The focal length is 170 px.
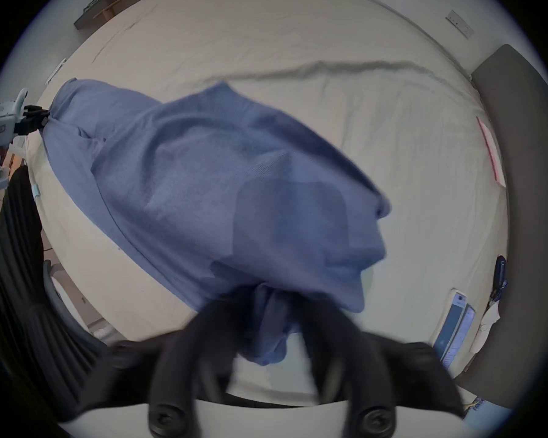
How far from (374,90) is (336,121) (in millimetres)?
87

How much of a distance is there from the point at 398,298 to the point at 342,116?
0.611 ft

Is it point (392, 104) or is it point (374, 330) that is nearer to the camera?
point (374, 330)

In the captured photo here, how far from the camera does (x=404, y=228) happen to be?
5.37 inches

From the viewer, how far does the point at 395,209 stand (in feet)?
0.449

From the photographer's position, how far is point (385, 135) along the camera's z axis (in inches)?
5.59

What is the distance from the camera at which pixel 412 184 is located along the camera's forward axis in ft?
0.462

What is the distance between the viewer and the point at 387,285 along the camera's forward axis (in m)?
0.131

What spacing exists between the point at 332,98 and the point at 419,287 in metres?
0.216

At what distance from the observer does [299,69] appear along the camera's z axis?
0.463ft

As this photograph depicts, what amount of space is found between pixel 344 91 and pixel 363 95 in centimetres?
2.5

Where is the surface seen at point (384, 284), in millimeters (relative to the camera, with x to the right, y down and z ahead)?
(101, 60, 131)

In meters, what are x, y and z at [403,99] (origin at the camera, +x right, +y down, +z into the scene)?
(0.175, -0.160, 0.152)

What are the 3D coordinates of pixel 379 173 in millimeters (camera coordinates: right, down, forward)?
(98, -41, 138)

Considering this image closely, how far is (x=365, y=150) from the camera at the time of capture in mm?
139

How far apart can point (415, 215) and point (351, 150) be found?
0.312 feet

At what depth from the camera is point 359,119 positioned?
141 mm

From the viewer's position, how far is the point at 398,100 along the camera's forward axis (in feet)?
0.493

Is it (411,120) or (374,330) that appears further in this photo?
(411,120)

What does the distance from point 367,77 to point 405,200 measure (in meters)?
0.162
